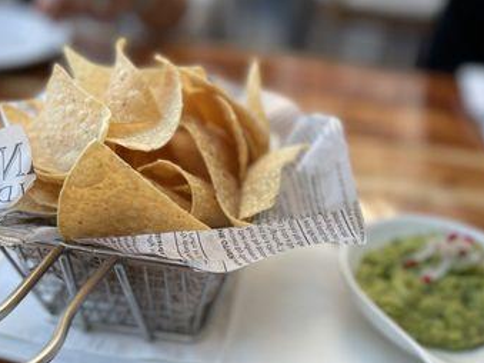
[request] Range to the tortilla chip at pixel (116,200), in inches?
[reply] Looks like 15.6 in.
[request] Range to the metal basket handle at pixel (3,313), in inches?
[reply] Looks like 14.5 in.
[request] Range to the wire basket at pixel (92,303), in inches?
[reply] Looks like 17.3 in.
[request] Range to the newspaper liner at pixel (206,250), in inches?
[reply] Looks like 15.7 in.
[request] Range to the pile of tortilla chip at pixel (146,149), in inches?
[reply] Looks like 16.2 in.
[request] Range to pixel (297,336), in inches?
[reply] Looks like 18.5 in.
